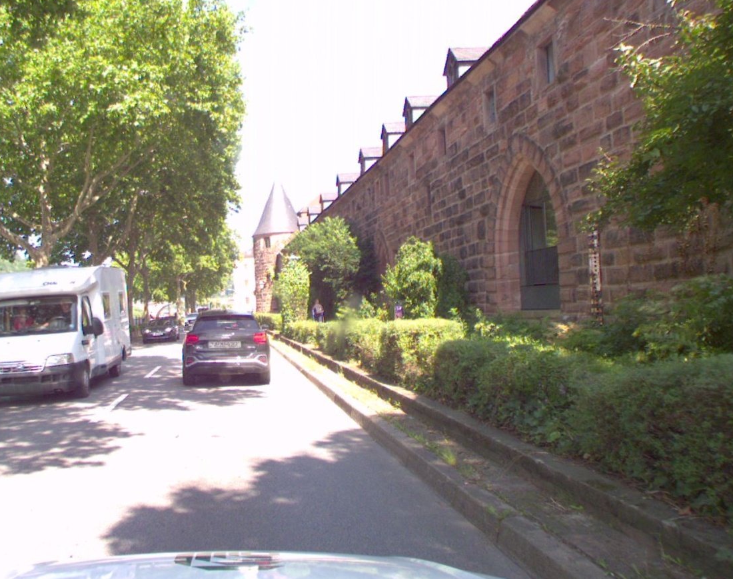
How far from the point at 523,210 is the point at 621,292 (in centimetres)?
618

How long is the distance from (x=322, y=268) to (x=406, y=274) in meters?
13.9

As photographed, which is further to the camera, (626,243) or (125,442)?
(626,243)

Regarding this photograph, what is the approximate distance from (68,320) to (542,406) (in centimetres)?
980

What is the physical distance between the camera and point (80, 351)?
11.0m

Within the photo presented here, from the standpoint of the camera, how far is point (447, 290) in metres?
23.4

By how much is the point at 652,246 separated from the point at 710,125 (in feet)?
28.4

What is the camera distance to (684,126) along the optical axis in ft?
22.7

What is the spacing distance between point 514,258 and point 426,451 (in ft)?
54.3

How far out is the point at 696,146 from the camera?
693 cm

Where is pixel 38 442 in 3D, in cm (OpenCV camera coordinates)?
(-392, 181, 701)

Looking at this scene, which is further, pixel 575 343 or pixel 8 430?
pixel 575 343

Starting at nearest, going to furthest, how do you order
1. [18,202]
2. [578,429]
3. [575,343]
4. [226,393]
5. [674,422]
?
[674,422] < [578,429] < [226,393] < [575,343] < [18,202]

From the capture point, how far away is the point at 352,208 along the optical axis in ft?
141

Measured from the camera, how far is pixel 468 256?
24.6 m

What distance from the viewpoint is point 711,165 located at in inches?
286

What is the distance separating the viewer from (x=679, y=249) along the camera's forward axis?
1432cm

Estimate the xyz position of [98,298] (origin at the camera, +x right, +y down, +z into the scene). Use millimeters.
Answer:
(-5632, 186, 12643)

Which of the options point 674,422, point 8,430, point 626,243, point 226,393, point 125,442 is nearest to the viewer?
point 674,422

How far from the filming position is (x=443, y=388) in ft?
25.2

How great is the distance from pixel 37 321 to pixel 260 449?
7.89m

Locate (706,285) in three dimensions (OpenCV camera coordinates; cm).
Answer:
(543, -4, 1248)
